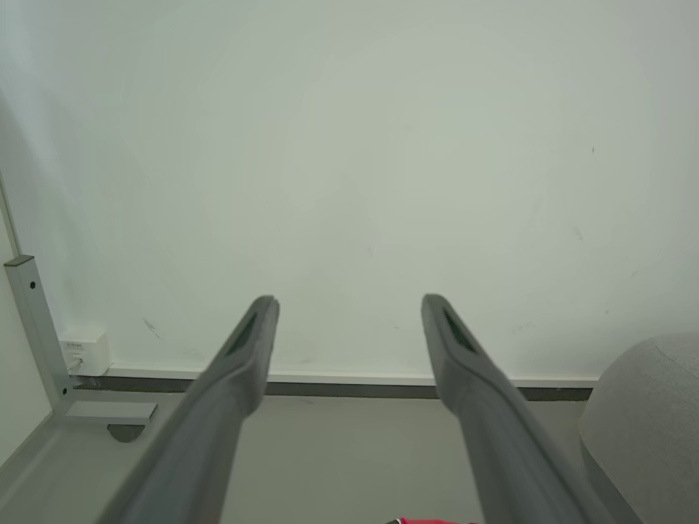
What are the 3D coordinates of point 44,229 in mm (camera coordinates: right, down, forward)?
(-607, -65, 676)

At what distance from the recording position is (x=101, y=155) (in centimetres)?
63.6

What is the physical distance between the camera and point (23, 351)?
56.5cm

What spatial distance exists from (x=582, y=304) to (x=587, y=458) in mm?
327

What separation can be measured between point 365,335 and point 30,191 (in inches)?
28.64

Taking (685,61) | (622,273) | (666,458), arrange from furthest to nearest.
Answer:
(622,273)
(685,61)
(666,458)

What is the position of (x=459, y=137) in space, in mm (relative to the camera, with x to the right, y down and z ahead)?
(200, -226, 658)

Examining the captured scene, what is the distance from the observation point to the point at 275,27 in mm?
582

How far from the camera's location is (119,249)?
2.287 feet

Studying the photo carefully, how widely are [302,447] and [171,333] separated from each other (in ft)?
1.243

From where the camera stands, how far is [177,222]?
68.6 centimetres

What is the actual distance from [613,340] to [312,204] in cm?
77.5

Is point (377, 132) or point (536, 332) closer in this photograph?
point (377, 132)

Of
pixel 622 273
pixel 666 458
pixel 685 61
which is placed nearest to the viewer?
pixel 666 458

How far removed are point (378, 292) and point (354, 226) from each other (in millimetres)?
156

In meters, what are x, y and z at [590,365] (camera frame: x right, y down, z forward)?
(0.591, 0.255, 0.858)

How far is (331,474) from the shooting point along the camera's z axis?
652 mm

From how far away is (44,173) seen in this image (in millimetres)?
640

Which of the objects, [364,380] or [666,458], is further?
[364,380]

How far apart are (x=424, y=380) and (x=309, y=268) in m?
0.385

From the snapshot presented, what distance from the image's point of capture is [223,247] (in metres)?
0.709

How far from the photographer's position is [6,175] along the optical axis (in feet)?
2.087

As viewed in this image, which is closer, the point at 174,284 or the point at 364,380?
the point at 174,284
